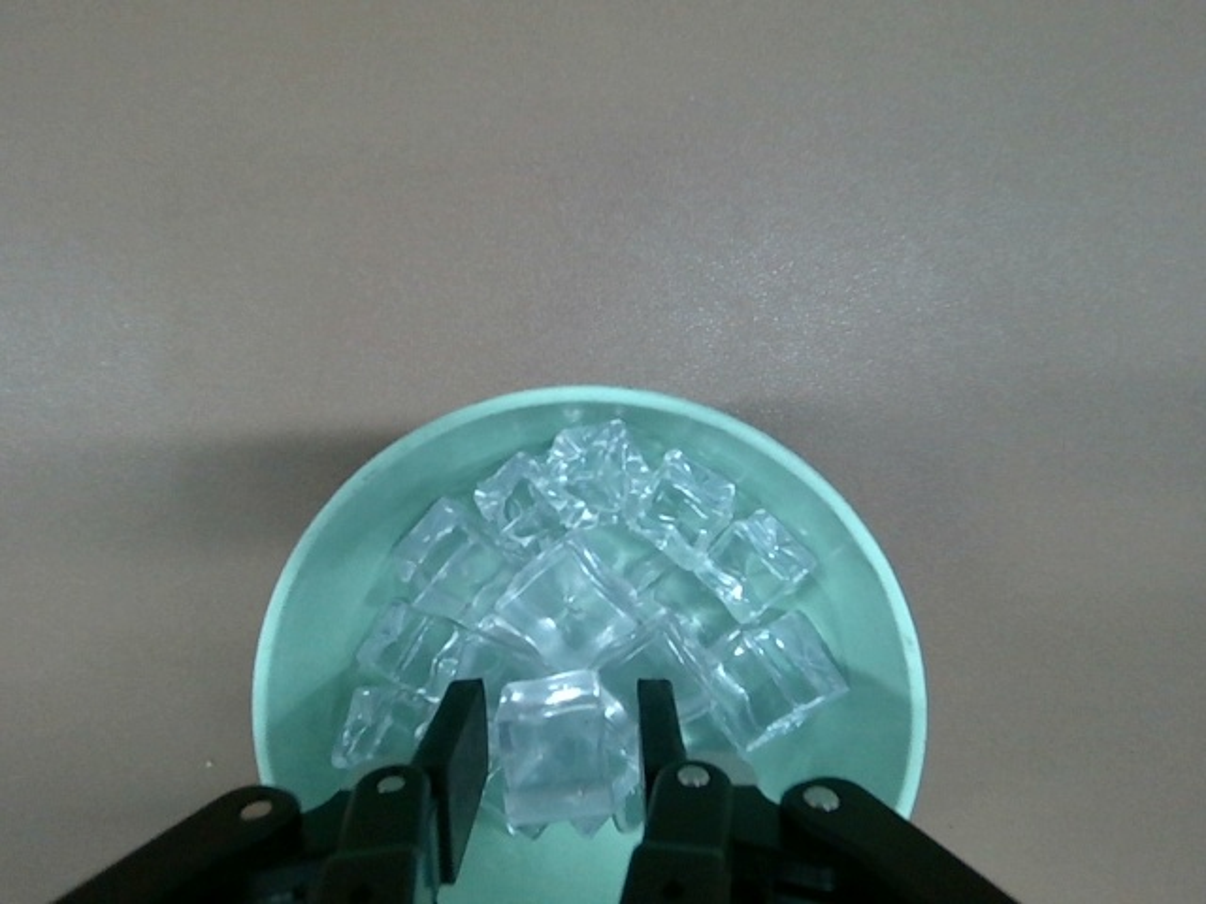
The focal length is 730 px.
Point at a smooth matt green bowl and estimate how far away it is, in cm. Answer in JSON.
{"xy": [863, 739], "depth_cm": 15.2}
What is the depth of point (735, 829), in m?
0.108
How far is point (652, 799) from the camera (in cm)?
11.4
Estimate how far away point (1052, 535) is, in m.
0.193
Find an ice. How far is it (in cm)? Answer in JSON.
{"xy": [756, 565], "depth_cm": 16.3}
